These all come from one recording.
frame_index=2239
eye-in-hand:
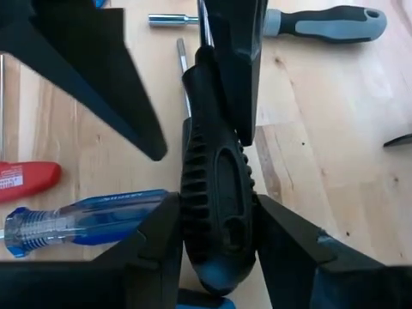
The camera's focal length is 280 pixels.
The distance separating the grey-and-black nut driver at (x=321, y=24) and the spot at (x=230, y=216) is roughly 8.4in.
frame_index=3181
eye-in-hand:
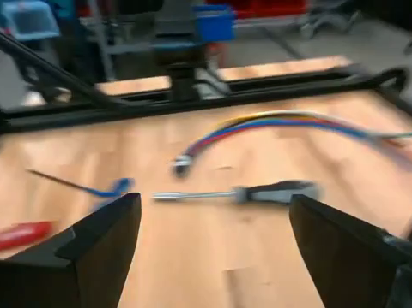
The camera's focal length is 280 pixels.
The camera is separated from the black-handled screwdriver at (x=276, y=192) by 13.1in.
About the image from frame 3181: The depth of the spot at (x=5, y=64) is 114.8in.
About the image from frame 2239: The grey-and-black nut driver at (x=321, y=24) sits 9.1in from the camera.
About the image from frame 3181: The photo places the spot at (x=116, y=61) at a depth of 102.0in.
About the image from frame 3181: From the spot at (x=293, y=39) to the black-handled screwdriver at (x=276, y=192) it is 131.3in.
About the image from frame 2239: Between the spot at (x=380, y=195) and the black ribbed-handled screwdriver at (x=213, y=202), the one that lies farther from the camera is the spot at (x=380, y=195).
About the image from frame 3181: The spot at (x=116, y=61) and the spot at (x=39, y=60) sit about 92.4in from each other.
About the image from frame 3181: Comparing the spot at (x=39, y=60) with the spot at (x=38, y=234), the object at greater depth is the spot at (x=39, y=60).
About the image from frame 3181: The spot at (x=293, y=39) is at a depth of 127.2in.
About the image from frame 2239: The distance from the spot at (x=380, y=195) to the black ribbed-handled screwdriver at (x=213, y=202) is 7.0in.
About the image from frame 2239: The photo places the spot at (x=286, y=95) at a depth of 9.1in.
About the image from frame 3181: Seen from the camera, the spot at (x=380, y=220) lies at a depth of 12.7in.
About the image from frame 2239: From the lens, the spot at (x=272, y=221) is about 3.2in away.
